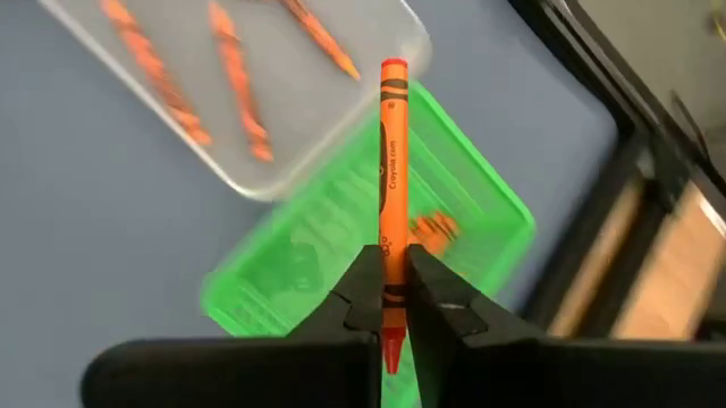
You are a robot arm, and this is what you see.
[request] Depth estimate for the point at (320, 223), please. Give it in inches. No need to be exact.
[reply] Around 9 inches
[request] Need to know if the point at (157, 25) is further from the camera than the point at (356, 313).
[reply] Yep
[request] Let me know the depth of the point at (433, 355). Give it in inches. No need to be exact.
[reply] Around 3 inches
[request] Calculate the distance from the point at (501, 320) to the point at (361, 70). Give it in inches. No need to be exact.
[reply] Around 8 inches
